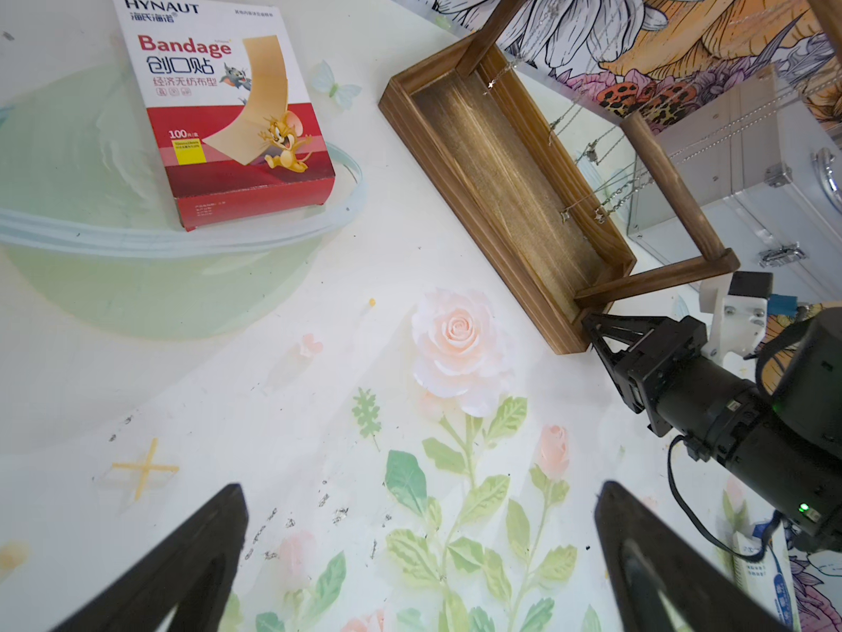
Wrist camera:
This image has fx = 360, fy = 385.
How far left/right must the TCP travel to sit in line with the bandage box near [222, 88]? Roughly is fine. Probably 14cm left.
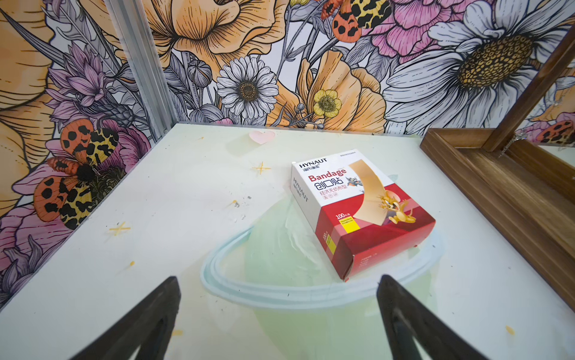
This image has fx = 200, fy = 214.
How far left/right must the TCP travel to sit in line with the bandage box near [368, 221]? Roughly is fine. Probably 9cm right.
